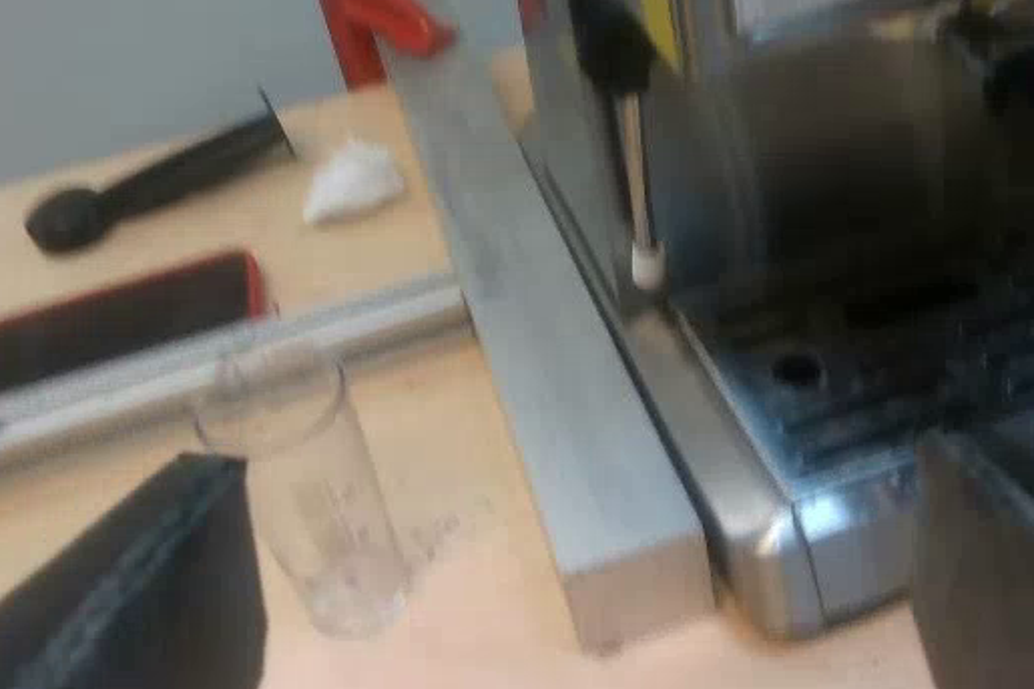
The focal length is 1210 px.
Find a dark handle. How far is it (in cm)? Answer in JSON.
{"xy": [217, 159], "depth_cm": 71.2}
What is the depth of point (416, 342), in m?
0.576
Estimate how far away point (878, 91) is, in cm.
46.8
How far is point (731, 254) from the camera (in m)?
0.496
